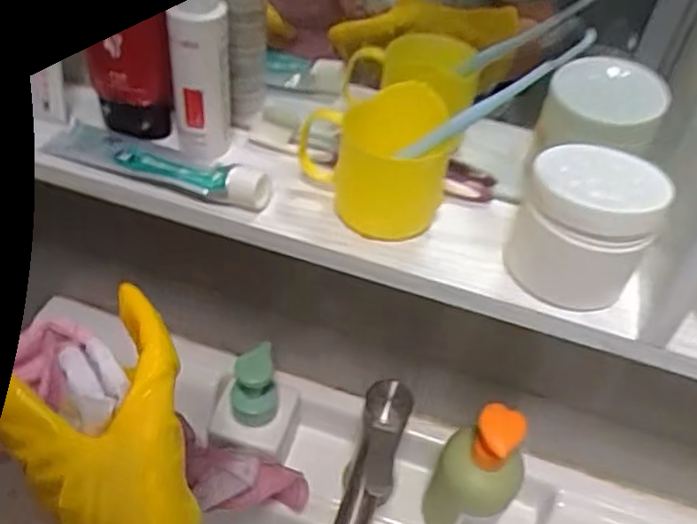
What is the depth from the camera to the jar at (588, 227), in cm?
41.1
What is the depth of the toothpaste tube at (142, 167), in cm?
45.7
